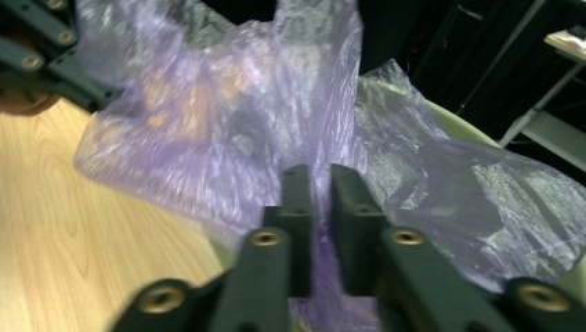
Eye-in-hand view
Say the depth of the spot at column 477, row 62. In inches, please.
72.7 in or so.
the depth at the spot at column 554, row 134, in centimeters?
Close to 155.1 cm.
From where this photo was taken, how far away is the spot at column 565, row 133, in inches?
60.3 in from the camera.
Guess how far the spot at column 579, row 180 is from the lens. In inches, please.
It's roughly 66.5 in from the lens.
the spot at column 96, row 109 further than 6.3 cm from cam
Yes
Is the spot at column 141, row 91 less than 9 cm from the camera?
No
